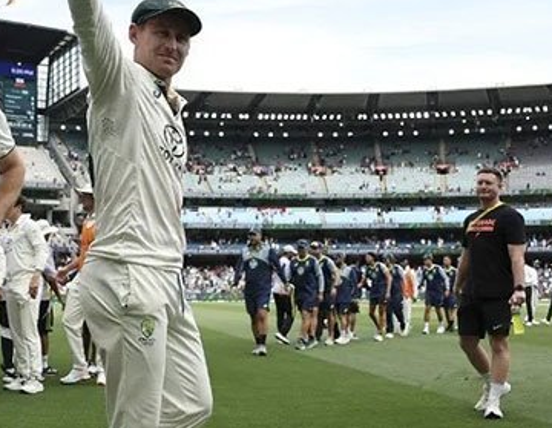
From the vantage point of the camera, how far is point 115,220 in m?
3.71

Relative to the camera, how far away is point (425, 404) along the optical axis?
31.0ft

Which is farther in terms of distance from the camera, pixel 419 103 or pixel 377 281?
pixel 419 103

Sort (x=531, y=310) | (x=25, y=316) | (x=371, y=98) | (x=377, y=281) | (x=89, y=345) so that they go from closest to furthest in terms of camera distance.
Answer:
1. (x=25, y=316)
2. (x=89, y=345)
3. (x=377, y=281)
4. (x=531, y=310)
5. (x=371, y=98)

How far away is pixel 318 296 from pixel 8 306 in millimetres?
8410

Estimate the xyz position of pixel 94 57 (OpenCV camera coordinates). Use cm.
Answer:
(-69, -60, 353)

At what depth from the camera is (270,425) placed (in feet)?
26.4

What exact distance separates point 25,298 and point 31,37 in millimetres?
56994

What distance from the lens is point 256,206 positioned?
251 feet

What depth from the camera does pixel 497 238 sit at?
28.8 ft

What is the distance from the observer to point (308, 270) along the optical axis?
1856 centimetres

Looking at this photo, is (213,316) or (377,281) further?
(213,316)

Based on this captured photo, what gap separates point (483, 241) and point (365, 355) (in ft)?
25.4

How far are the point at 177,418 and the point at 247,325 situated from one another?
22492 millimetres

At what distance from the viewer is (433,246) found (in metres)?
72.8

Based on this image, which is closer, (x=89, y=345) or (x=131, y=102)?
(x=131, y=102)

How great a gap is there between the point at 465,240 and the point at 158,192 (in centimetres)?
596

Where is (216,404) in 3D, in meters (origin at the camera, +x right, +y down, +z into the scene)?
(-0.62, 2.01, 9.67)

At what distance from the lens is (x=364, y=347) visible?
18.2 meters

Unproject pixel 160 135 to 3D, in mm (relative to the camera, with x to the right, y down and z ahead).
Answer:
(-472, -318, 3763)

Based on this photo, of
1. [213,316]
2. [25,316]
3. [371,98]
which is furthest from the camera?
[371,98]

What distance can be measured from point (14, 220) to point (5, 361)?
203cm

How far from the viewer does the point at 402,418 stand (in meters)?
8.45
